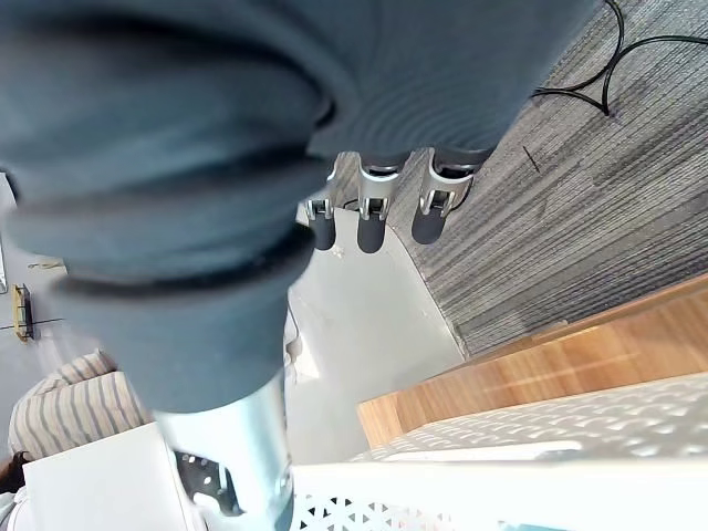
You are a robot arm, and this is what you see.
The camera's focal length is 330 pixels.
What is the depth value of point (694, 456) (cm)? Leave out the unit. 9.0
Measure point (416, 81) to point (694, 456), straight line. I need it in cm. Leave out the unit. 12.4
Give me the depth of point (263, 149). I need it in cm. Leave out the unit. 4.9
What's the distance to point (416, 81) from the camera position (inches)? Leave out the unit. 2.4
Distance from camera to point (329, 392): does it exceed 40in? no
